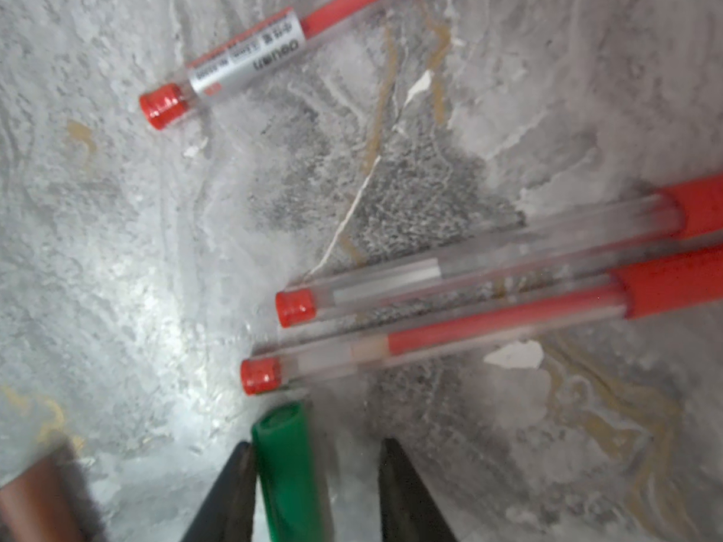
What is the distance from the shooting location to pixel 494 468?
0.10 m

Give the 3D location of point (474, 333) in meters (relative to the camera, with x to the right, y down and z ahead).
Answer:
(0.025, 0.013, 0.095)

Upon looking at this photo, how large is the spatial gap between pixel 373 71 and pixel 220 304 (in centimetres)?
6.2

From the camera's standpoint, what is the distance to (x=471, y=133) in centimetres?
8.9

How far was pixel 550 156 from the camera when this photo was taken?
0.09 m

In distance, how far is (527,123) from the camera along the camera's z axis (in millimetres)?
89

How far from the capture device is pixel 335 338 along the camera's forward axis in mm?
96

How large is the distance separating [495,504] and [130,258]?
0.10 metres

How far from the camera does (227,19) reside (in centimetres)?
8.2

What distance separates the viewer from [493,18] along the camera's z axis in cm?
8.4

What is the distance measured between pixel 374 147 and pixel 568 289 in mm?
53

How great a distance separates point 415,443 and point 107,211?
91mm

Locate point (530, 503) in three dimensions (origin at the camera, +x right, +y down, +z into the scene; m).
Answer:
(0.040, 0.052, 0.104)

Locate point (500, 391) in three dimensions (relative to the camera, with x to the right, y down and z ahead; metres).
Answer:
(0.032, 0.026, 0.099)

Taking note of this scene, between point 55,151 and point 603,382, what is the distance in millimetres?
139

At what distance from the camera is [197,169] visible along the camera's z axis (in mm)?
88

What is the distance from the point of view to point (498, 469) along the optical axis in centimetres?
10.2

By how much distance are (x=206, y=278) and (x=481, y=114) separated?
7.2 cm
